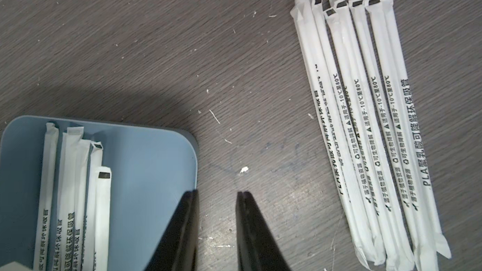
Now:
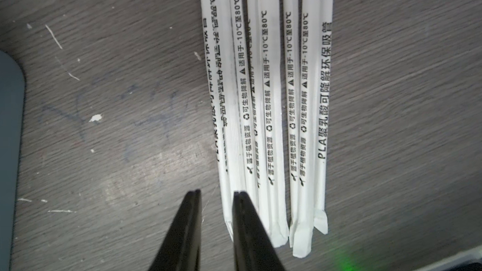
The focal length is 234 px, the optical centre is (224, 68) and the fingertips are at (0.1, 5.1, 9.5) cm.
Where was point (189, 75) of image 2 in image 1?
[307, 130]
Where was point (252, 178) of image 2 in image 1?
[371, 207]
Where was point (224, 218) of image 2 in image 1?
[354, 245]
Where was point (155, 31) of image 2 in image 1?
[279, 103]
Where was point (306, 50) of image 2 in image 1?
[393, 101]
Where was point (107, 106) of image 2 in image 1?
[251, 160]
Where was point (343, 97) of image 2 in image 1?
[432, 133]
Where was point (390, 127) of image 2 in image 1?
out of view
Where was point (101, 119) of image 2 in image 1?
[247, 170]
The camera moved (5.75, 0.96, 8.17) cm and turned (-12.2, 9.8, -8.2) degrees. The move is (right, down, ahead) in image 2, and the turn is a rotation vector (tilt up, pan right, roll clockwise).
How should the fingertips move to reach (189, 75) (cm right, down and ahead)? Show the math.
In image 1: (307, 130)
Lens distortion: small
Without the rotation = (307, 130) rotated by (12.2, -9.8, 8.2) degrees = (257, 85)
Disparity in x = 257 − 189 = 68 px
Pixels from centre = 257 − 224 = 33 px
Depth = (focal length × move right − pixels from centre × move ahead) / disparity = (234 × 5.75 − 33 × 8.17) / 68 = (1345.5 − 269.61) / 68 = 1075.89 / 68 = 15.8 cm
Right of the camera = (x − centre x) × depth / focal length = (189 − 224) × 15.8 / 234 = -2.4 cm
Down from the camera = (y − centre y) × depth / focal length = (75 − 68) × 15.8 / 234 = 0.5 cm
From the fingertips = (right, down, depth) − fingertips = (-2.4, 0.5, 15.8) − (0.1, 5.1, 9.5) = (-2.5, -4.6, 6.3) cm
Would closing now pinch that exact spot? no
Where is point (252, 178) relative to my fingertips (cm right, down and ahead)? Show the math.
In image 1: (371, 207)
Lens distortion: small, but non-square pixels can throw off triangulation
Depth ≈ 16.5 cm
Right of the camera ≈ 2.0 cm
Down from the camera ≈ 7.2 cm
From the fingertips = (right, down, depth) − fingertips = (2.0, 7.2, 16.5) − (0.1, 5.1, 9.5) = (1.9, 2.1, 7.0) cm
Would closing now pinch that exact spot? no
